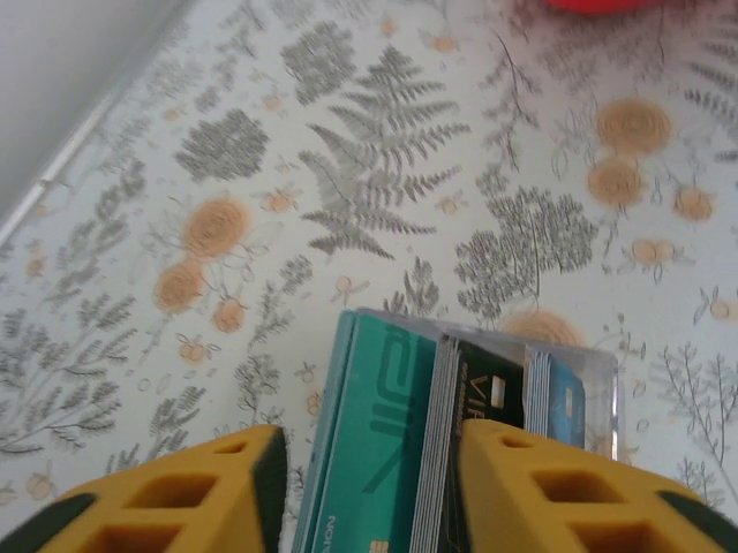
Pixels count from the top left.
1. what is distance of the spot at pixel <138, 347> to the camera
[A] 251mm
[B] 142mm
A
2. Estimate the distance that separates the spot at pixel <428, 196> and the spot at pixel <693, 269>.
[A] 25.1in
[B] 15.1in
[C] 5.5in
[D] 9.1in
C
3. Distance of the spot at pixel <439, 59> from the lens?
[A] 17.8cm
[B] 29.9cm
B
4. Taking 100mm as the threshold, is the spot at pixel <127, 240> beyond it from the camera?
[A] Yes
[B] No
A
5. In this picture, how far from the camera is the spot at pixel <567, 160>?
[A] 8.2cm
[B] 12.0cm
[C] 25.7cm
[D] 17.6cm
C
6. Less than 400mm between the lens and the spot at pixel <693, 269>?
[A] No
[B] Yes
B
